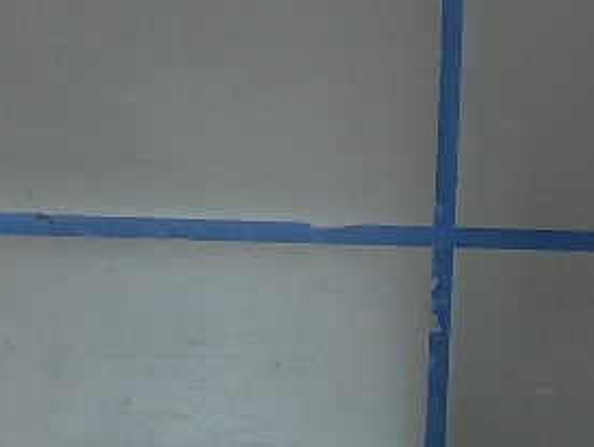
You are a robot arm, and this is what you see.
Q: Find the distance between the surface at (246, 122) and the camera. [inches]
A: about 19.2 in
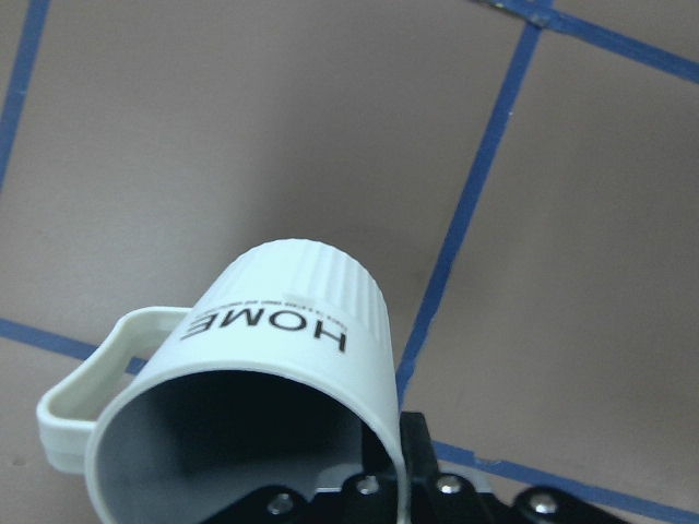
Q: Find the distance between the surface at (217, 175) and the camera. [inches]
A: about 10.3 in
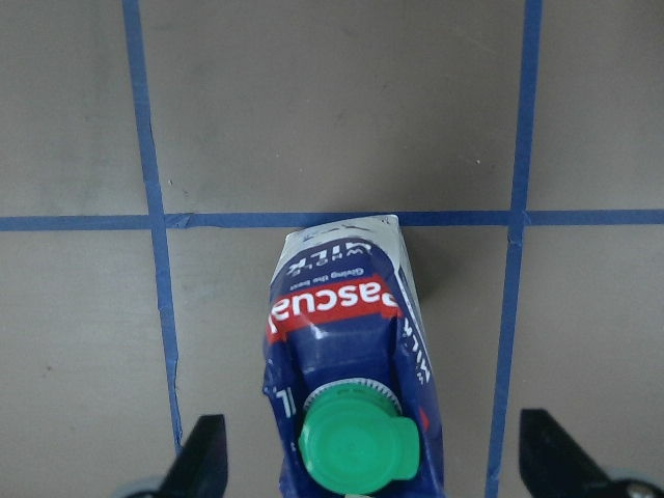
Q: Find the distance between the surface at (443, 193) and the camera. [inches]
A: about 12.2 in
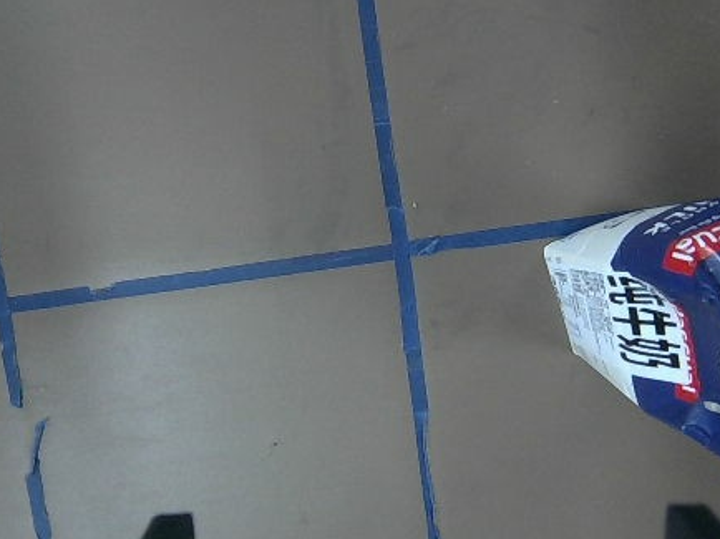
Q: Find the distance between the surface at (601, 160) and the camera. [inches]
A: about 18.1 in
